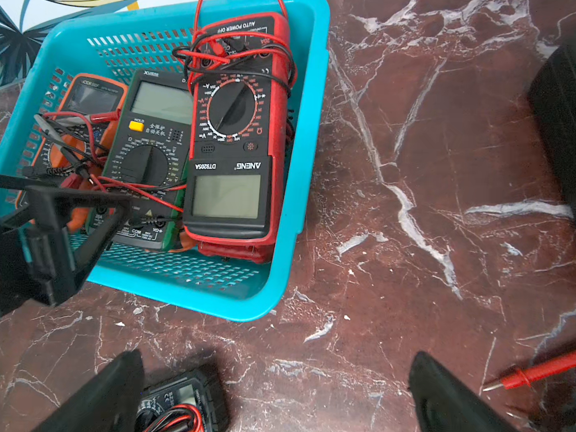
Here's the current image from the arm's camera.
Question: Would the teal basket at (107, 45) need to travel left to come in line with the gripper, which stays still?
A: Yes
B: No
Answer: B: No

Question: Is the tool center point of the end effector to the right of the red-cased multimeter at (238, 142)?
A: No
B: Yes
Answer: B: Yes

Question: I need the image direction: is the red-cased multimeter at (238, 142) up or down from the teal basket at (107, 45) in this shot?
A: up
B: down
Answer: B: down

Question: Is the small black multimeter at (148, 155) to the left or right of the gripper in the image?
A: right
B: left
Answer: B: left

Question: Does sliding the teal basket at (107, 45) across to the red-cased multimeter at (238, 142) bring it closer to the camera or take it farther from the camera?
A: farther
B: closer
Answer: B: closer

